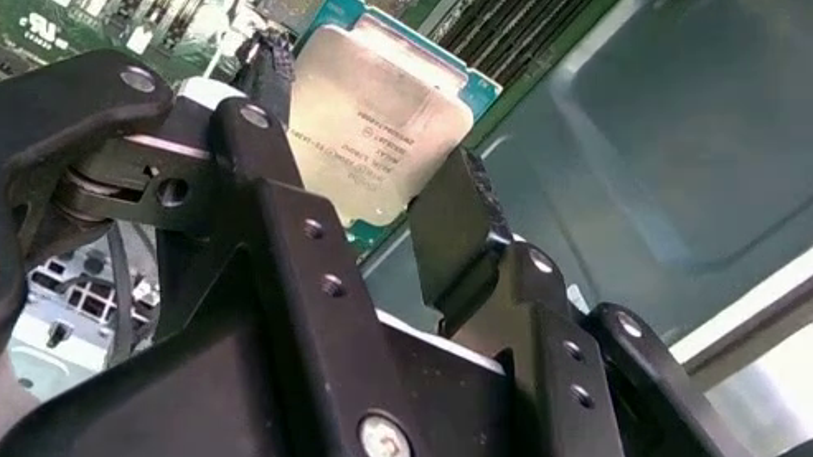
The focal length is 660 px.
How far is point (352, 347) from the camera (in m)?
0.073
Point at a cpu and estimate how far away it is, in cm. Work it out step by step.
Position in the image: (381, 121)
Edges: (295, 73), (440, 166)
Span in the image = √((440 - 295)² + (166 - 73)²) = 172 px
True span ≈ 4.2 cm
Distance from the camera = focal length × true span / span in the image = 660 × 4.2 / 172 = 16.1 cm
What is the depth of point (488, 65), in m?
0.272
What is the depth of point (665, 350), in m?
0.115
